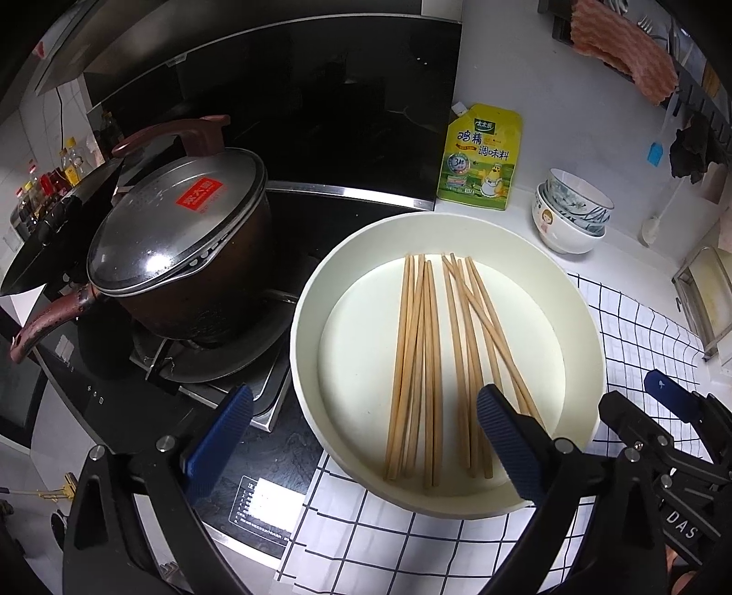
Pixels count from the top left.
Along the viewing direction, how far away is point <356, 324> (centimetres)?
27.6 centimetres or so.
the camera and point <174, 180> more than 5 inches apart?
Yep.
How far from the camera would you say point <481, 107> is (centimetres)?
It's roughly 32.4 centimetres from the lens.
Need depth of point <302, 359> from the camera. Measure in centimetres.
Estimated at 21.2 centimetres.
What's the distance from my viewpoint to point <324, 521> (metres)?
0.189 metres, roughly.
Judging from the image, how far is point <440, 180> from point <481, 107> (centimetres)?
Roughly 14.7 centimetres.
